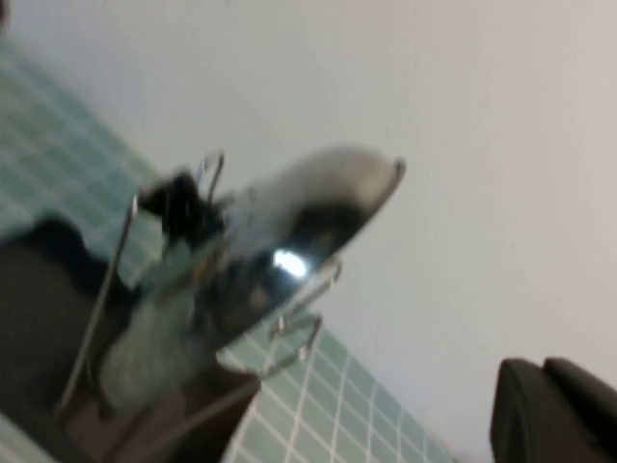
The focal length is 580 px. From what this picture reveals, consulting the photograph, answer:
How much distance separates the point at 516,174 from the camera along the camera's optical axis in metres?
0.564

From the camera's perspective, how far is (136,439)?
0.417 meters

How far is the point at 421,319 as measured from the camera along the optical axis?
26.97 inches

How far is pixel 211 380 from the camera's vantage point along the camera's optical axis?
20.44 inches

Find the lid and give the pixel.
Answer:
(290,227)

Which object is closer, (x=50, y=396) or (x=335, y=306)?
(x=50, y=396)

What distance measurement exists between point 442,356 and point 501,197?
226 millimetres

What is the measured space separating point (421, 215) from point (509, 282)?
0.398ft

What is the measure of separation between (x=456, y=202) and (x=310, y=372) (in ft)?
0.827

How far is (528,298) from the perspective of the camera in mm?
631

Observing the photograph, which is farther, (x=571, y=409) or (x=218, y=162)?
(x=218, y=162)

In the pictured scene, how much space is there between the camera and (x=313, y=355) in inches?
27.66

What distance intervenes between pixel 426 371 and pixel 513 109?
0.342 metres

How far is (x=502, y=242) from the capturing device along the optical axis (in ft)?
1.975

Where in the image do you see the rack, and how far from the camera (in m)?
(39, 290), 0.450 m

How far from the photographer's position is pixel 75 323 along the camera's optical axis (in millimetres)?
455

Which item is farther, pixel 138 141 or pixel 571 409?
pixel 138 141

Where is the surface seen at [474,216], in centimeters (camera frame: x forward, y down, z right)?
(59.4, -2.8, 17.0)

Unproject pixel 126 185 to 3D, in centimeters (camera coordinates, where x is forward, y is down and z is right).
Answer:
(63.7, -6.4, -19.5)
